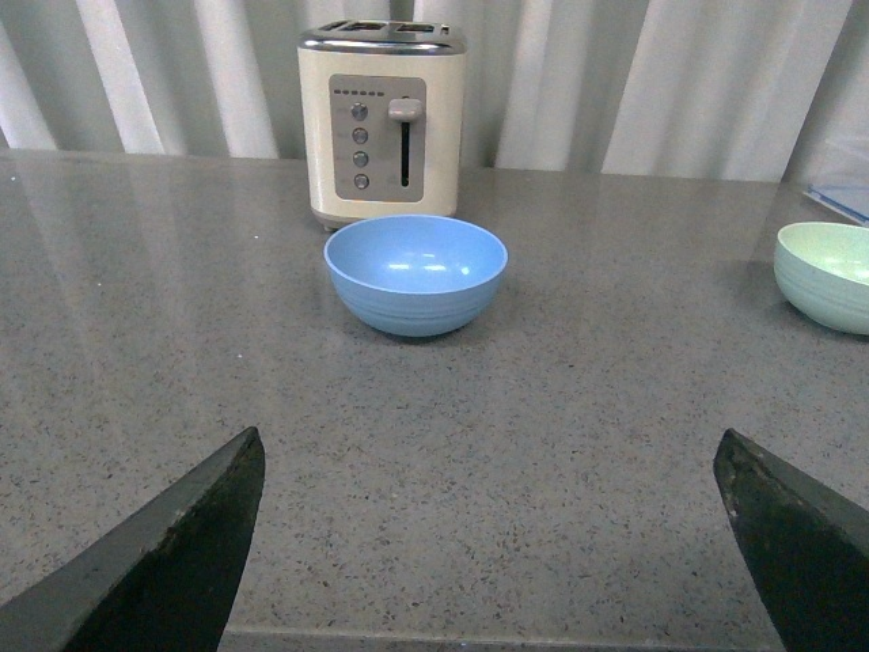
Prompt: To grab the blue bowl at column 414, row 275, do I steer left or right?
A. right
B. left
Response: B.

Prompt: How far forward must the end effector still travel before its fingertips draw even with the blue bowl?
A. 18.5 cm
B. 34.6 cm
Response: B.

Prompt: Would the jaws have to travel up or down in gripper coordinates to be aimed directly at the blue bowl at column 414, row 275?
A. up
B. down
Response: B.

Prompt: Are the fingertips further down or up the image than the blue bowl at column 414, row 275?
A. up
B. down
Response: B.

